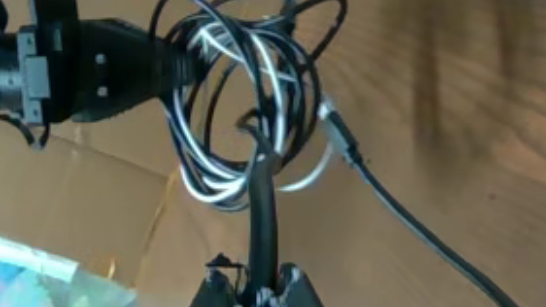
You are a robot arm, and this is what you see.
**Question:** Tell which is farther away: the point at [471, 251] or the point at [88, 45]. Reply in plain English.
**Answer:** Seen from the camera, of the point at [471, 251] and the point at [88, 45] the further one is the point at [88, 45].

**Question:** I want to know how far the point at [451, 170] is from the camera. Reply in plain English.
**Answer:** The point at [451, 170] is at a depth of 371mm.

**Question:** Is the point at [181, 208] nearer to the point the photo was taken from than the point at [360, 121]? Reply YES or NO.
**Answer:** NO

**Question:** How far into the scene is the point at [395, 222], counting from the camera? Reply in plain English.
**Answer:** The point at [395, 222] has a depth from the camera of 408mm.

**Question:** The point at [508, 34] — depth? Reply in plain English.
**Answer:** The distance from the camera to the point at [508, 34] is 364mm.

